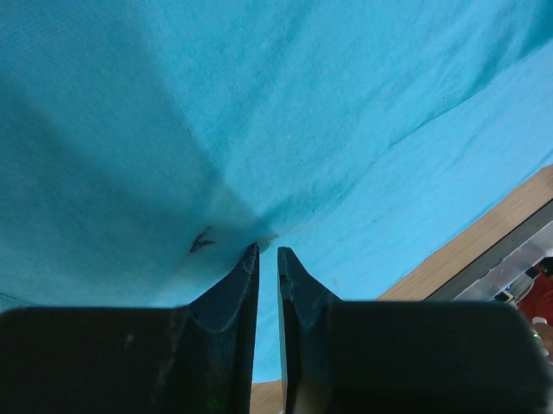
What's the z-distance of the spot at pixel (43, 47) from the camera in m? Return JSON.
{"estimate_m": 0.067}

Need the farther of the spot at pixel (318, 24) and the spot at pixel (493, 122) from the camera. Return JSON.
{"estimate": "spot at pixel (493, 122)"}

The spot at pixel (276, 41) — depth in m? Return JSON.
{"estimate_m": 0.092}

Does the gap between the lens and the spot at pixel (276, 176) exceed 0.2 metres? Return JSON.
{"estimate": false}

